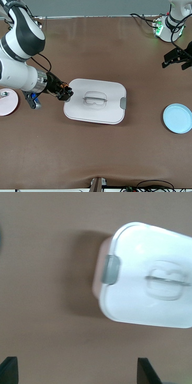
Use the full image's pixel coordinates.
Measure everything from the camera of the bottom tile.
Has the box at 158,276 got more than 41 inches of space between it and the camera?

no

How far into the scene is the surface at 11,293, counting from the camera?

0.543 meters

